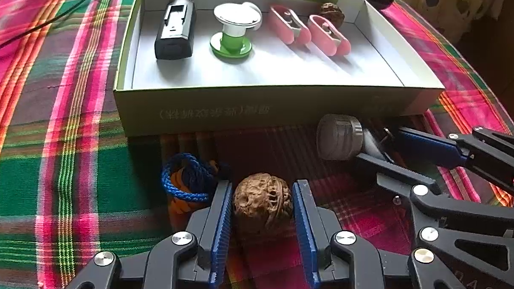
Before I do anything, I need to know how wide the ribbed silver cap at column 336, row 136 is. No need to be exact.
3 centimeters
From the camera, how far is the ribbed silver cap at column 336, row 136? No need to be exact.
14 centimeters
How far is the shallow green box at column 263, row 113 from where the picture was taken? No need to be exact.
14 centimeters
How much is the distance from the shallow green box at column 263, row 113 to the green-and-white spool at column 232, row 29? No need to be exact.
7 centimeters
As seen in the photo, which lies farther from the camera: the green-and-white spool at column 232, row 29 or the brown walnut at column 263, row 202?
The green-and-white spool
